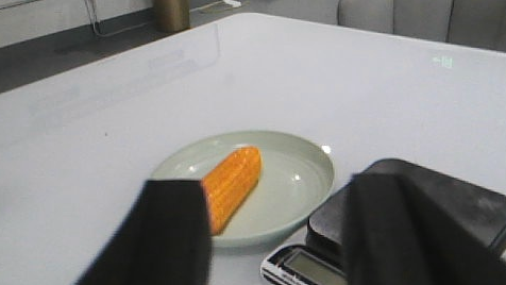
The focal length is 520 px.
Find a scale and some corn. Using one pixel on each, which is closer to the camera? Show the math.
Scale: pixel (303, 272), depth ≈ 41.5 cm
Corn: pixel (230, 182), depth ≈ 50.8 cm
Depths: 41.5 < 50.8
Closer to the camera: scale
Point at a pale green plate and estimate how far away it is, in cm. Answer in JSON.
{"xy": [299, 174], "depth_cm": 56.8}
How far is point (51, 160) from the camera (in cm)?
66.5
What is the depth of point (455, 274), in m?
0.08
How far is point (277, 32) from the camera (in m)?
1.10
